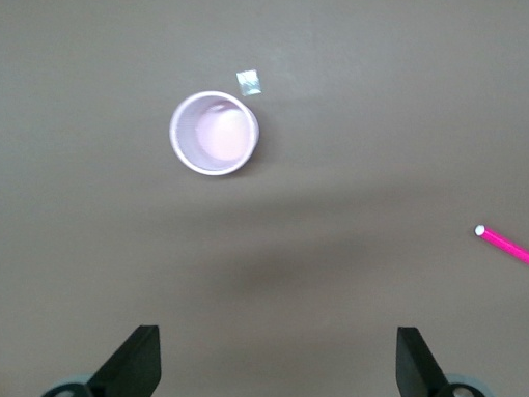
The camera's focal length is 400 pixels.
Operator: Along the direction of approach, how far does the small pale tag lie ahead of the tips?
a) 0.534 m b) 0.761 m c) 0.374 m
Robot: c
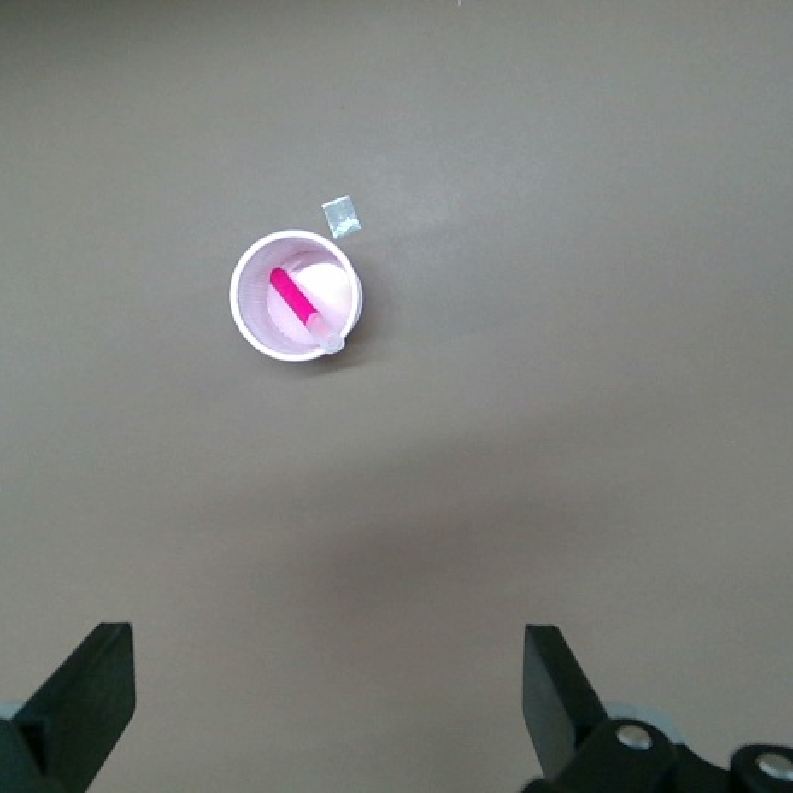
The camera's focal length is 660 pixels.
Operator: Along the direction of approach, how far does the marker at x=298, y=303 lie ahead of the tips?
a) 0.356 m b) 0.671 m
Robot: a
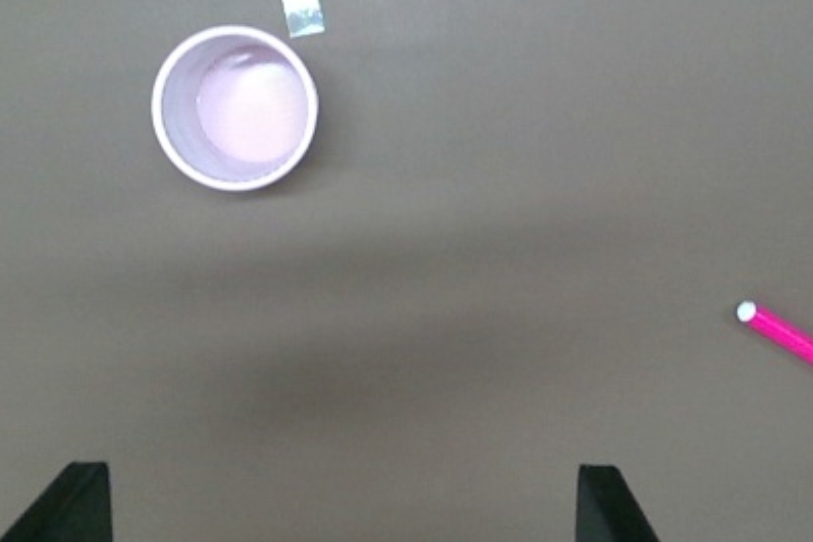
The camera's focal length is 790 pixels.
Operator: Along the direction of approach, how far does the pale pink cup at x=233, y=111 lie ahead of the tips?
a) 0.370 m b) 0.593 m
Robot: a
